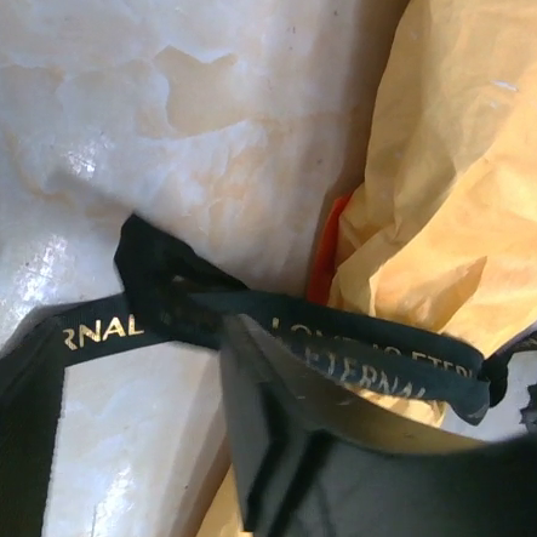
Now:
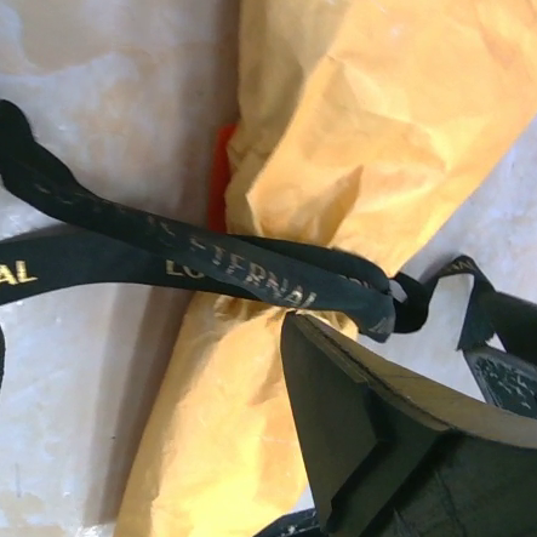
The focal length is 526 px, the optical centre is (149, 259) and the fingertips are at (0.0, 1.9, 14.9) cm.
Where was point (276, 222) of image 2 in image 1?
[387, 300]
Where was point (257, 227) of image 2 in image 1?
[371, 308]
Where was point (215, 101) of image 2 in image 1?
[332, 169]
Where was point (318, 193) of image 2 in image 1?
[434, 277]
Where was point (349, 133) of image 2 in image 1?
[484, 228]
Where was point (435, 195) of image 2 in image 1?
out of view
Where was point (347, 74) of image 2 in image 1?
[498, 176]
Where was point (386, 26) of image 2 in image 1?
out of view
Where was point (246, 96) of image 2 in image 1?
[373, 174]
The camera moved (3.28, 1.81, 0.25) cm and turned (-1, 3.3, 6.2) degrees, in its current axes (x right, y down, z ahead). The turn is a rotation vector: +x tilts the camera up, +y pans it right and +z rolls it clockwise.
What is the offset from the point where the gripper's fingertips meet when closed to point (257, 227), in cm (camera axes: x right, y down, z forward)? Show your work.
In image 1: (371, 308)
Lens distortion: small
Corrected for the turn = (371, 308) rotated by (1, -3.3, -6.2) degrees = (339, 276)
Parallax in x = 339 - 257 = 82 px
Pixels from centre = 339 - 149 = 190 px
Depth = (focal length × move right - pixels from centre × move ahead) / parallax = (526 × 3.28 - 190 × 0.25) / 82 = (1725.28 - 47.5) / 82 = 1677.78 / 82 = 20.5 cm
Right of the camera = (x - centre x) × depth / focal length = (257 - 149) × 20.5 / 526 = 4.2 cm
Down from the camera = (y - centre y) × depth / focal length = (227 - 259) × 20.5 / 526 = -1.2 cm
From the fingertips = (right, down, depth) - fingertips = (4.2, -1.2, 20.5) - (0.0, 1.9, 14.9) = (4.2, -3.1, 5.6) cm
Between the fingers? no
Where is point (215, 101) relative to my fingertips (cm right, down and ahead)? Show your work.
In image 1: (332, 169)
Lens distortion: small
Corrected for the turn = (332, 169) rotated by (1, -3.3, -6.2) degrees = (288, 144)
Parallax in x = 288 - 215 = 73 px
Pixels from centre = 288 - 149 = 139 px
Depth = (focal length × move right - pixels from centre × move ahead) / parallax = (526 × 3.28 - 139 × 0.25) / 73 = (1725.28 - 34.75) / 73 = 1690.53 / 73 = 23.2 cm
Right of the camera = (x - centre x) × depth / focal length = (215 - 149) × 23.2 / 526 = 2.9 cm
Down from the camera = (y - centre y) × depth / focal length = (101 - 259) × 23.2 / 526 = -7.0 cm
From the fingertips = (right, down, depth) - fingertips = (2.9, -7.0, 23.2) - (0.0, 1.9, 14.9) = (2.9, -8.9, 8.3) cm
Between the fingers? no
